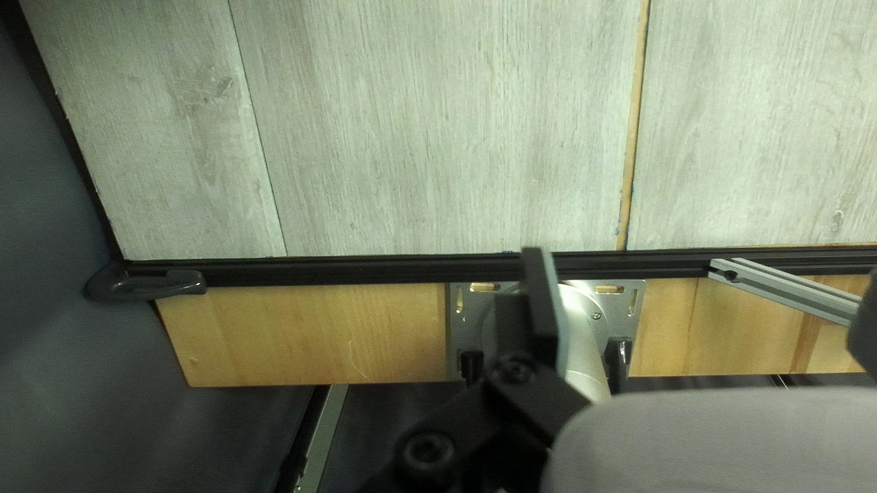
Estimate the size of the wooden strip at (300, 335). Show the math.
Actual size ≈ 28.4 cm
Endpoints: (170, 338), (445, 332)
Size in pixels = √((445 - 170)² + (338 - 332)²) = 275 px
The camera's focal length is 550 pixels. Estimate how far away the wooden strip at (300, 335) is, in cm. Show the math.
Depth = focal length × actual size / size in pixels = 550 × 28.4 / 275 = 56.8 cm
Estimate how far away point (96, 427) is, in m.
0.466
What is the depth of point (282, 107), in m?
0.444
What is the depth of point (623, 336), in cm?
55.1
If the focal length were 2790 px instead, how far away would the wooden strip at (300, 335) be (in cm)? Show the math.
Depth = focal length × actual size / size in pixels = 2790 × 28.4 / 275 = 288.1 cm
